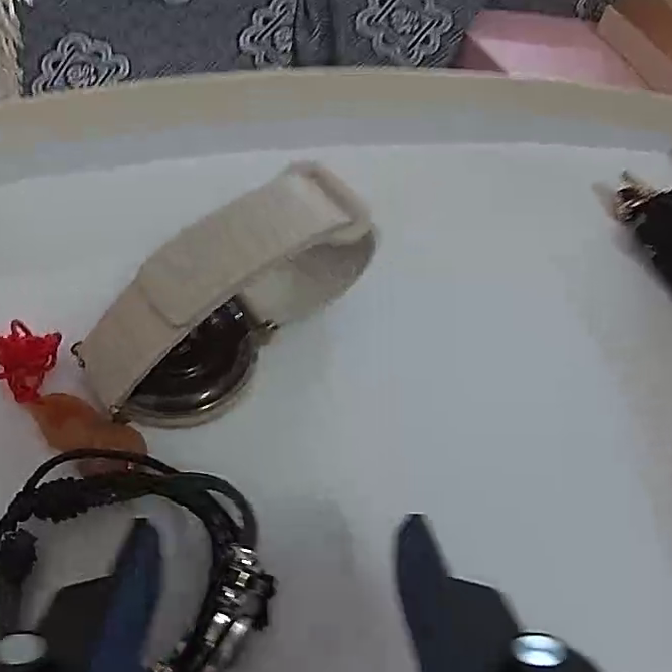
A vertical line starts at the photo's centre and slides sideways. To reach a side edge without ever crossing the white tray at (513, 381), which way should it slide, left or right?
Left

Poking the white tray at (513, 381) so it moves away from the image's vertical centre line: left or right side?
Left

